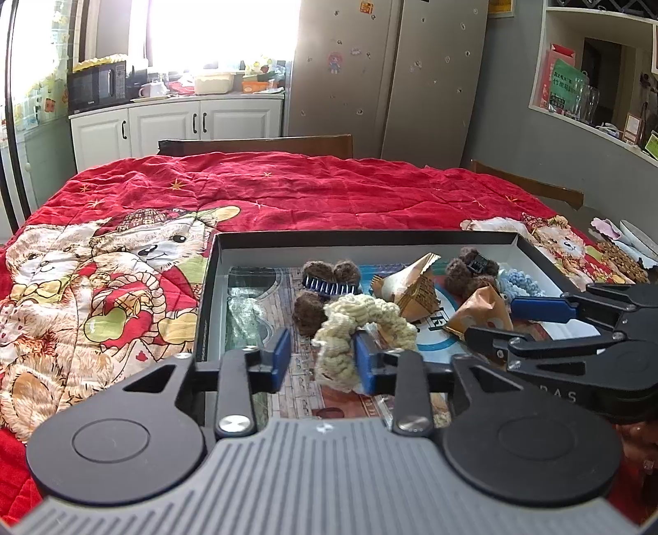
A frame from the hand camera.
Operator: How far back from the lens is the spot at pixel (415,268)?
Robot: About 209 mm
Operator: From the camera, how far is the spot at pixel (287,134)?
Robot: About 1277 mm
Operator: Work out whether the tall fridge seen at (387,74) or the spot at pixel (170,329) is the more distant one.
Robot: The tall fridge seen at (387,74)
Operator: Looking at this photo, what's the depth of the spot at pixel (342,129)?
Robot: About 1287 mm
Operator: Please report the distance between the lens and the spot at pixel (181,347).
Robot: About 183 mm
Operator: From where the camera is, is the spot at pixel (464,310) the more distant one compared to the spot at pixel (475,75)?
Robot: No
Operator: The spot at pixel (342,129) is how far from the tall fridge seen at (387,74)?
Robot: About 333 mm
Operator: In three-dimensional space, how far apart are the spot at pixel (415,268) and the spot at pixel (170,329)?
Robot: About 180 mm
